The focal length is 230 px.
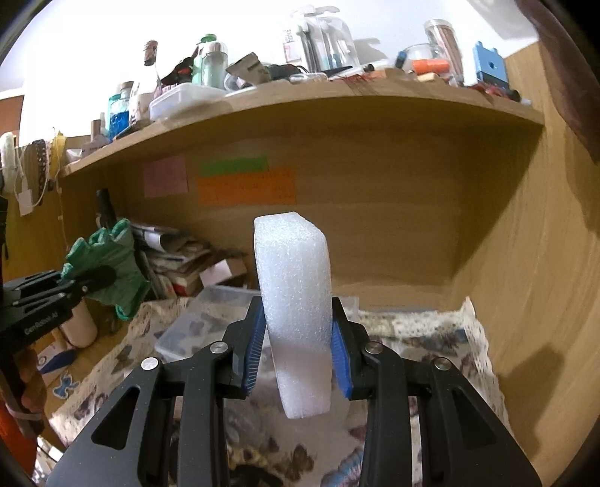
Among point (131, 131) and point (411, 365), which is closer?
point (411, 365)

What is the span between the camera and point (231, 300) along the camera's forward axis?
1.309ft

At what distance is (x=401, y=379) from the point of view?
6.0 centimetres

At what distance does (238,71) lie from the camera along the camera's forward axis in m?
0.15

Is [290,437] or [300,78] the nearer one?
[300,78]

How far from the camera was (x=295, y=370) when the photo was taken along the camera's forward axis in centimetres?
10.2

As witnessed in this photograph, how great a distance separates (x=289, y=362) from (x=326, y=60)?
37.9 centimetres

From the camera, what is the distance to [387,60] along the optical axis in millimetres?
151

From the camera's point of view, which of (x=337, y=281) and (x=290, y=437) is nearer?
(x=290, y=437)

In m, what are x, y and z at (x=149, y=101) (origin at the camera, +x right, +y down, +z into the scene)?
(-0.200, -0.201, 0.219)

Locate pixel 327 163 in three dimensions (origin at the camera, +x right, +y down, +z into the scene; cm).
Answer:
(5.5, -14.8, 38.1)

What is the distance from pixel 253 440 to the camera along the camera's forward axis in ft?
0.65

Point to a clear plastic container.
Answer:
(195, 322)

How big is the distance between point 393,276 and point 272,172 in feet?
1.03

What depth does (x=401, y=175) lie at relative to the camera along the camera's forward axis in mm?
361

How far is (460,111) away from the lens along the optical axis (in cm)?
15.8

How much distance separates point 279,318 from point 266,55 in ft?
1.52

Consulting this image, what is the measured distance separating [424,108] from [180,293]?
49.8 cm

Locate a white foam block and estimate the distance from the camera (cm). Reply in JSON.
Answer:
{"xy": [296, 299], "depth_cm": 9.4}
